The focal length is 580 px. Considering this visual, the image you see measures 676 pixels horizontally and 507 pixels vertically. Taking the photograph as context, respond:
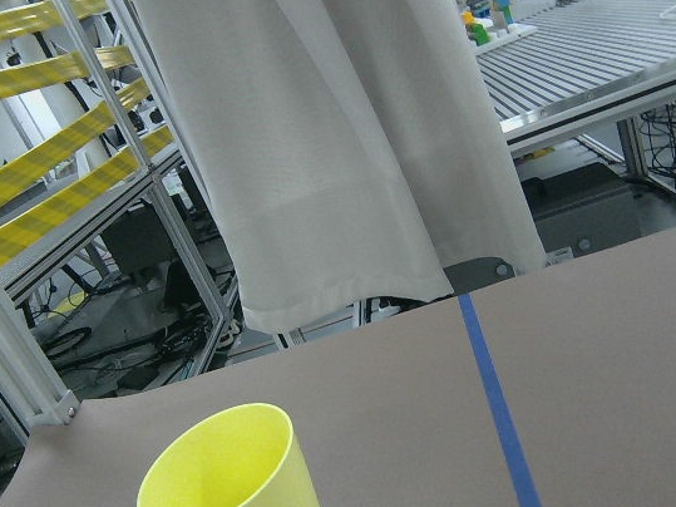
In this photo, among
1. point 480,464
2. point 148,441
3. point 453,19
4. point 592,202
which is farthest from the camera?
point 592,202

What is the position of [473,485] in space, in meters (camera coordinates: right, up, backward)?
(0.074, -0.126, -0.321)

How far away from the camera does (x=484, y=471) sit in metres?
0.326

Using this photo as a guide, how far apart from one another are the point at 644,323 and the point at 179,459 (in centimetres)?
30.7

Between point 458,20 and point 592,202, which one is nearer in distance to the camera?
point 458,20

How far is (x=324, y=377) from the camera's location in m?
0.476

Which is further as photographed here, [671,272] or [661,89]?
[661,89]

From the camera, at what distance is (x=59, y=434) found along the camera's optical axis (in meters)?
0.539

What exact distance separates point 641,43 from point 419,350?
101.9 centimetres

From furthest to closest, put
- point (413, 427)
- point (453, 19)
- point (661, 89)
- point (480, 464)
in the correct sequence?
point (661, 89), point (453, 19), point (413, 427), point (480, 464)

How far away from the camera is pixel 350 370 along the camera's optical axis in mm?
470

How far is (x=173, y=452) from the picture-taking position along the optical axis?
282mm

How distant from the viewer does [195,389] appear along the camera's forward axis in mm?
532

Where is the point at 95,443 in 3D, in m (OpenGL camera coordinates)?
(-0.208, -0.164, -0.504)

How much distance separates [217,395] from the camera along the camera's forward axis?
1.670 ft

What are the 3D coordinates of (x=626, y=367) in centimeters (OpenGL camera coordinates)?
(17.7, -7.0, -36.1)

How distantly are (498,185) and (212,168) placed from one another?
0.469 metres

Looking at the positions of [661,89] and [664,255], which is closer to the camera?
[664,255]

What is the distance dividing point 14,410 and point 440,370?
37.3 centimetres

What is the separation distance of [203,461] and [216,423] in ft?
0.063

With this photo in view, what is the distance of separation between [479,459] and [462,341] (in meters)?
0.124

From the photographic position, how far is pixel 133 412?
534 mm

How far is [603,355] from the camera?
378 millimetres
